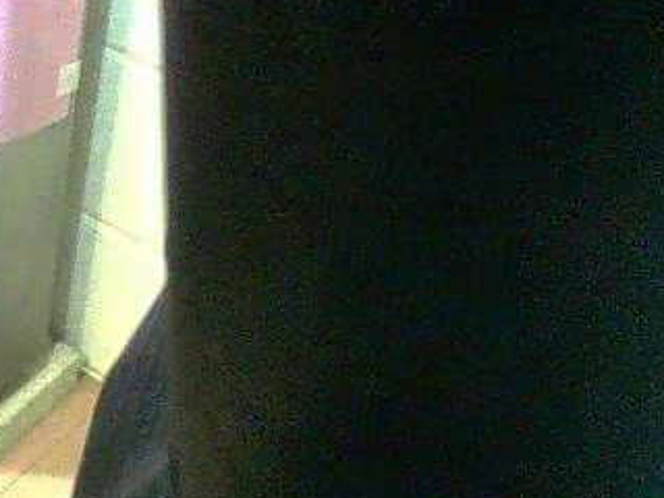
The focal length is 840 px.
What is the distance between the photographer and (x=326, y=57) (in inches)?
2.43

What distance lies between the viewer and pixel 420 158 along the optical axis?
6.4 cm

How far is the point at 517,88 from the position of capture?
6.1 cm

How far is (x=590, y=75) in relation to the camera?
2.38 inches

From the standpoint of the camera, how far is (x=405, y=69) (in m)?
0.061

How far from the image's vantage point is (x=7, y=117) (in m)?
0.788

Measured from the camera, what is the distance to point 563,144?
6.3cm

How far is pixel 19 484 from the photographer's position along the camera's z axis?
3.402 feet
